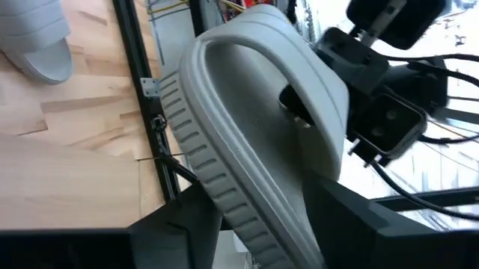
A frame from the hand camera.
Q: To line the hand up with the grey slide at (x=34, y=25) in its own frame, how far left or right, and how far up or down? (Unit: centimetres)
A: left: 28.6 / up: 8.6
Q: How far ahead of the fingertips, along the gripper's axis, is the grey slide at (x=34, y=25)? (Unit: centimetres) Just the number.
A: 25.3
